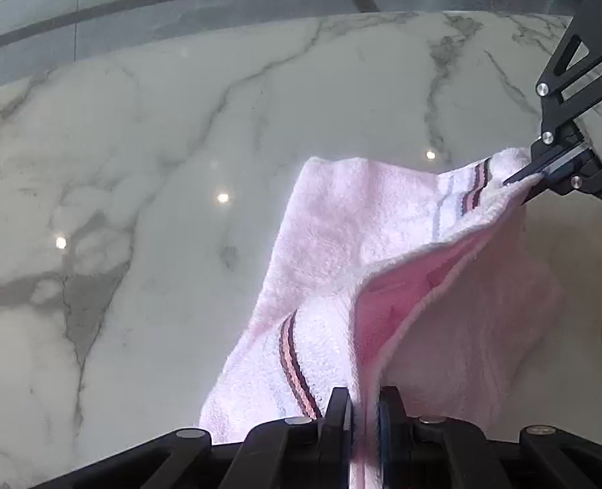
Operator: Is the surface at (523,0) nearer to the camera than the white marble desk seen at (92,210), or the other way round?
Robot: The white marble desk seen at (92,210), by the look of it.
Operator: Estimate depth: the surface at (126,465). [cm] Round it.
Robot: Around 8 cm.
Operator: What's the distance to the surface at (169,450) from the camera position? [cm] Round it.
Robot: Looks like 9 cm.
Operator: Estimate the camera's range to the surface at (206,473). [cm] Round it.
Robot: Looks like 9 cm.
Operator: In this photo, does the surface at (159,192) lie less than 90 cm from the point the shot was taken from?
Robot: yep
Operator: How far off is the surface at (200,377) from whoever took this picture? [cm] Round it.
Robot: The depth is 31 cm.
